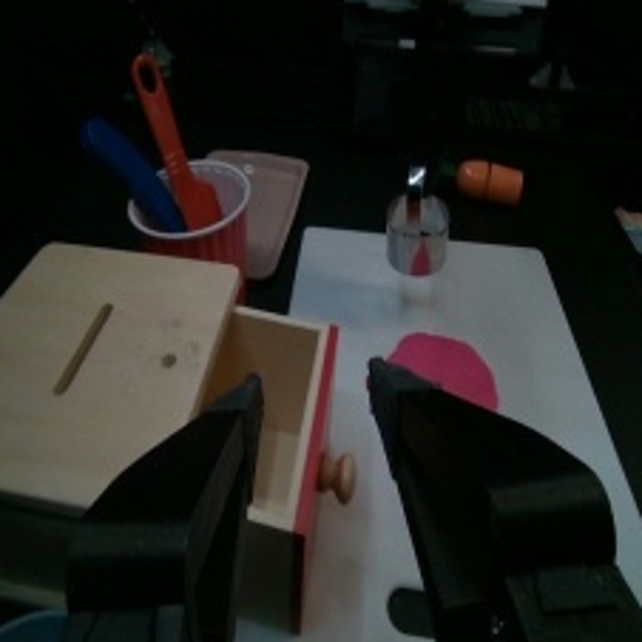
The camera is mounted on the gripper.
the spot at (455, 225) distance from lens: 47.7 cm
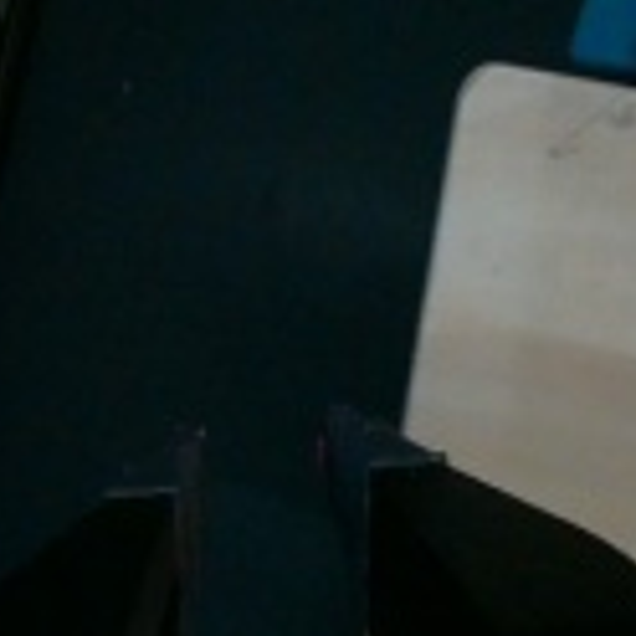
the desk at (259, 135) distance from lens: 32.3 cm
